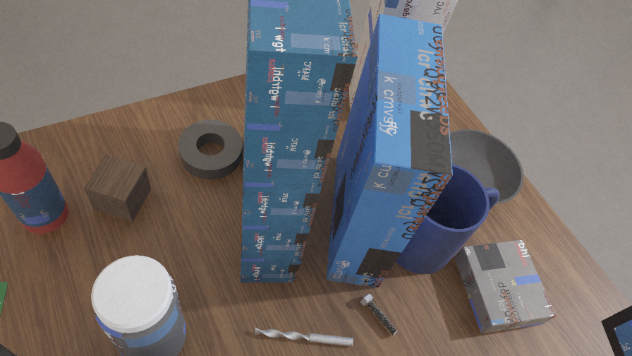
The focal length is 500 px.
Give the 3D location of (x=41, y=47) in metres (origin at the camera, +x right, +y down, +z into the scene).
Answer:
(-0.807, -0.382, 1.474)

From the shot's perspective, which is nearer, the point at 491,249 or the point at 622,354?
the point at 622,354

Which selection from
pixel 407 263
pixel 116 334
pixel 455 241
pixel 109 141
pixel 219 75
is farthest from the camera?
pixel 219 75

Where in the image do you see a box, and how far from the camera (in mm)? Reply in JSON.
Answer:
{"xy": [390, 151], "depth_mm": 351}

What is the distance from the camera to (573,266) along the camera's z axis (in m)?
0.573

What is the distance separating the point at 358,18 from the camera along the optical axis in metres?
1.747

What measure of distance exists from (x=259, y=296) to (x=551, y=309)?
0.296 m

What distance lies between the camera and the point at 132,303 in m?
0.361

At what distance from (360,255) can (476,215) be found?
0.422ft

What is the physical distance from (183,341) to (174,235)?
117mm

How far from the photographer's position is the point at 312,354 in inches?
18.89

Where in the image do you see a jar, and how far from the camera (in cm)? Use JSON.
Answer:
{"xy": [139, 308], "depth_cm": 36.0}

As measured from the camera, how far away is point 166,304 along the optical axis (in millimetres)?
368

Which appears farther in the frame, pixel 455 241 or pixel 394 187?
pixel 455 241

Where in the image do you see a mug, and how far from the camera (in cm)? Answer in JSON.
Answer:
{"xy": [451, 212], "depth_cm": 54.9}

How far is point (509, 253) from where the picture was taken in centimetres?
53.9

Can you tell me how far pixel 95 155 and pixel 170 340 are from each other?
25.6 centimetres

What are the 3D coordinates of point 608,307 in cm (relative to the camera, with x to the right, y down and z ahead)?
(32.1, 14.2, 55.1)

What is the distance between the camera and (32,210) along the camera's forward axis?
471mm

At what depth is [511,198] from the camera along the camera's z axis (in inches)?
22.94
